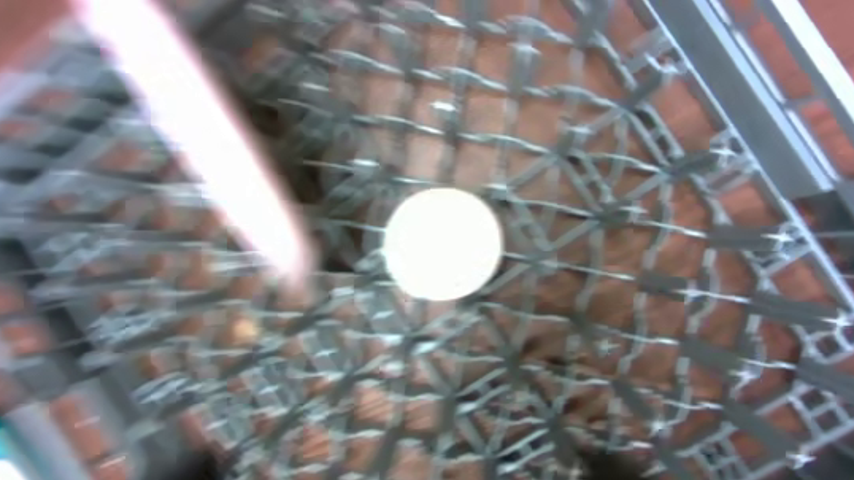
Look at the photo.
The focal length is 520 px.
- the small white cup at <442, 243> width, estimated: 6.3 centimeters
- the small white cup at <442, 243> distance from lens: 26.4 centimeters
